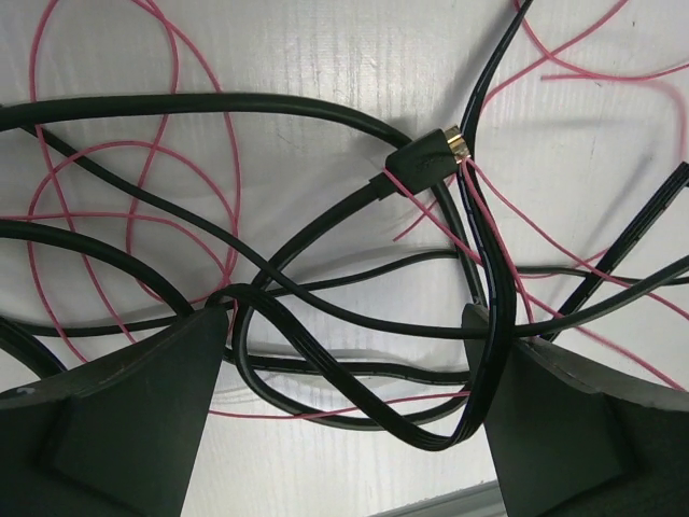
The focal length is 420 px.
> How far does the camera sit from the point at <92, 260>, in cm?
approx. 13.9 cm
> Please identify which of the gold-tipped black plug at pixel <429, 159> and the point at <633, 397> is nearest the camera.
the point at <633, 397>
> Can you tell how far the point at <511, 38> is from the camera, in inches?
approx. 5.6 in
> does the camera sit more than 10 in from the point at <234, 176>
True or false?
false
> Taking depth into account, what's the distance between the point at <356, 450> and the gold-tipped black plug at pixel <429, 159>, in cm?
approx. 15.2 cm
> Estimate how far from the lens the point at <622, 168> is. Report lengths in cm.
approx. 18.4 cm
